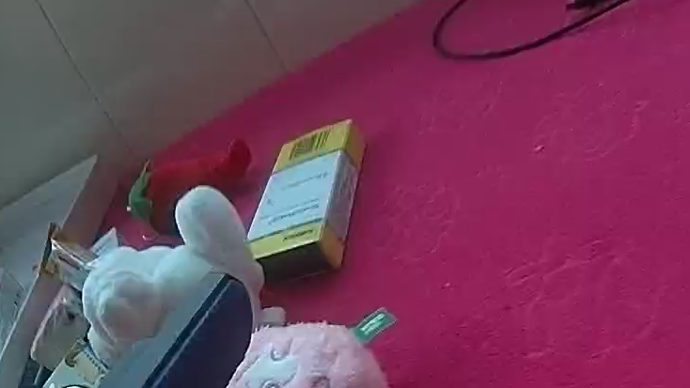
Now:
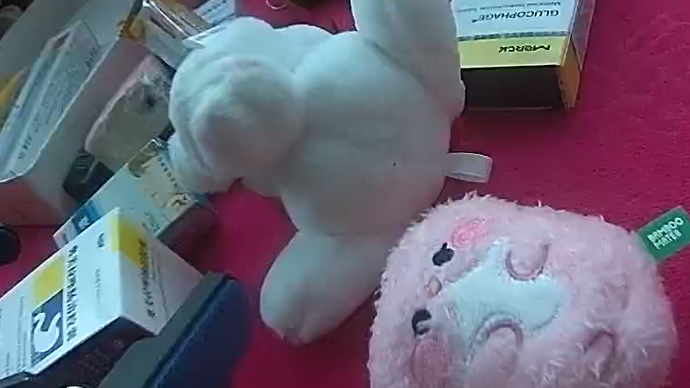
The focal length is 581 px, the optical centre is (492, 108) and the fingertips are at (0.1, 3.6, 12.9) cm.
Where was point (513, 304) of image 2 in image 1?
[274, 373]
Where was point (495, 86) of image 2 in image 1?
[286, 264]
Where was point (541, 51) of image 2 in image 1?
[308, 234]
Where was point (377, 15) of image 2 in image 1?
[193, 232]
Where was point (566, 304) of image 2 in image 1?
[299, 367]
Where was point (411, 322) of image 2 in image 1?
out of view
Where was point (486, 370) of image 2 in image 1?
out of view
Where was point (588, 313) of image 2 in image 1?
[309, 369]
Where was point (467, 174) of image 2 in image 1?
[270, 320]
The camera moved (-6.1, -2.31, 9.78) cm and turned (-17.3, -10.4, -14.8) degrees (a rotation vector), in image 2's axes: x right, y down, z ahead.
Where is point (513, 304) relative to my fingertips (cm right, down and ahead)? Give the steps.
In image 1: (274, 373)
Lens distortion: too large to triangulate
Depth ≈ 11.5 cm
Right of the camera = (x − centre x) × depth ÷ focal length = (513 − 492) × 11.5 ÷ 581 = 0.4 cm
Down from the camera = (y − centre y) × depth ÷ focal length = (304 − 108) × 11.5 ÷ 581 = 3.9 cm
From the fingertips = (right, down, depth) − fingertips = (0.4, 3.9, 11.5) − (0.1, 3.6, 12.9) = (0.3, 0.3, -1.4) cm
Is that point where the fingertips would close? yes
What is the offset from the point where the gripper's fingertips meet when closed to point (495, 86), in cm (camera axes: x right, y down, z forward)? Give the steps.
In image 1: (286, 264)
Lens distortion: too large to triangulate
Depth ≈ 21.1 cm
Right of the camera = (x − centre x) × depth ÷ focal length = (495 − 492) × 21.1 ÷ 581 = 0.1 cm
Down from the camera = (y − centre y) × depth ÷ focal length = (86 − 108) × 21.1 ÷ 581 = -0.8 cm
From the fingertips = (right, down, depth) − fingertips = (0.1, -0.8, 21.1) − (0.1, 3.6, 12.9) = (0.0, -4.4, 8.2) cm
Is that point where the fingertips would close? no
